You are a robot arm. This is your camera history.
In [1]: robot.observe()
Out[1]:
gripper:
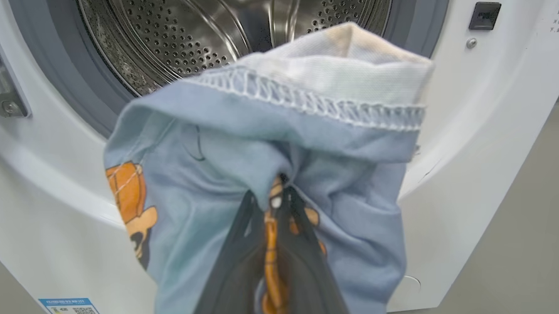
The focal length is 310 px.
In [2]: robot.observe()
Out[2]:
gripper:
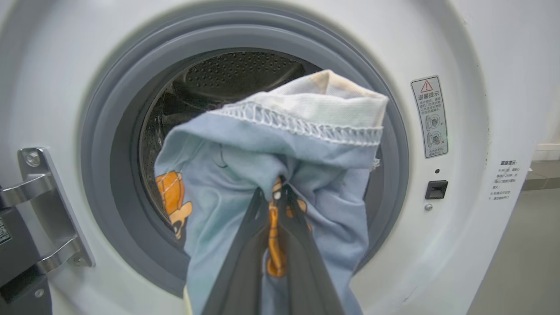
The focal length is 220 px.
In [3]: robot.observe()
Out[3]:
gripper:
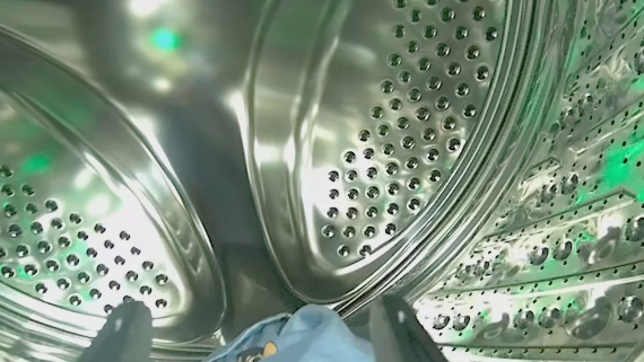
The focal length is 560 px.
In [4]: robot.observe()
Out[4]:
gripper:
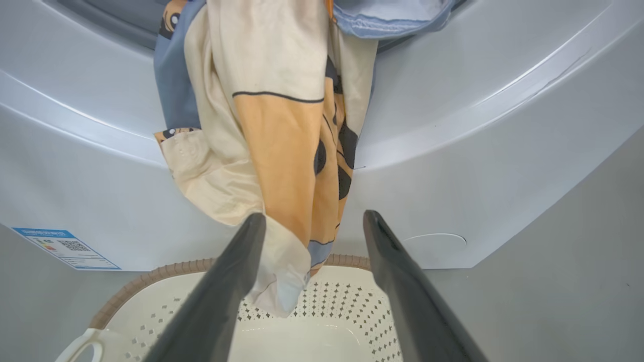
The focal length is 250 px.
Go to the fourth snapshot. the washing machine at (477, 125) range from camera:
0.17 m
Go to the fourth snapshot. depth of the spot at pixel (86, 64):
0.14 m
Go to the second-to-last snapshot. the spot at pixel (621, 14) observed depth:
0.32 m
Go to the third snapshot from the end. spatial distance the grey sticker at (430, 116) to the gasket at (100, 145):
0.31 m
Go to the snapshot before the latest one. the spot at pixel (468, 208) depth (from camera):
0.40 m
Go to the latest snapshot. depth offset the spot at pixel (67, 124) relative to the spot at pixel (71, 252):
-0.11 m
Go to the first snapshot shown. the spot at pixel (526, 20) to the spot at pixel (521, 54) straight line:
0.03 m
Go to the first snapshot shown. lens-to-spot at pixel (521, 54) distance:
0.25 m
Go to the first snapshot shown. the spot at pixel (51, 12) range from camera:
0.21 m
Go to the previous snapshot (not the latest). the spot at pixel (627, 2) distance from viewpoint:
0.31 m
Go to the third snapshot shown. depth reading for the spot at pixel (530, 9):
0.37 m
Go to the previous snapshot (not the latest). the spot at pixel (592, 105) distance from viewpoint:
0.34 m
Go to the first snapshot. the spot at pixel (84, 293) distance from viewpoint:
0.37 m
